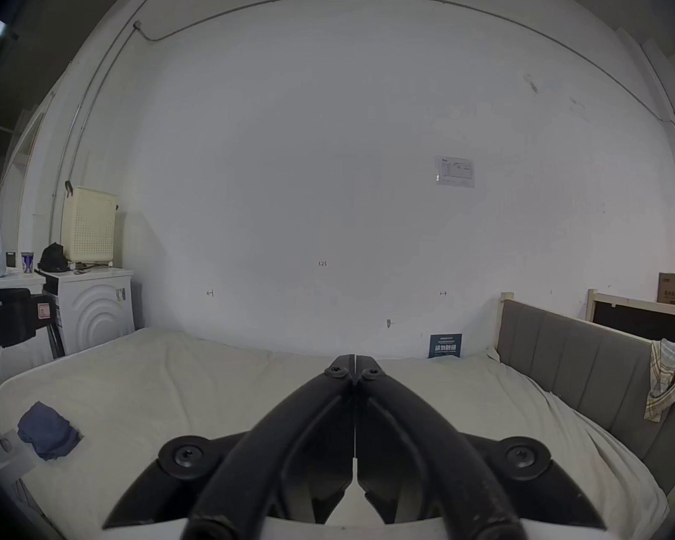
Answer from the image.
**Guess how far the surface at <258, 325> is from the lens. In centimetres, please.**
122.6 centimetres

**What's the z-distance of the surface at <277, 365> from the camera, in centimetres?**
100.1 centimetres

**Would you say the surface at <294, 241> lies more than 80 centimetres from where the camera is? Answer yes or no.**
Yes

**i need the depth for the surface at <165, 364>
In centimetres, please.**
81.6 centimetres

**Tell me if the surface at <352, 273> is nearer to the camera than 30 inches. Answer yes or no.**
No

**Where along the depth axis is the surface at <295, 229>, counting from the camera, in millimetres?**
1190 millimetres

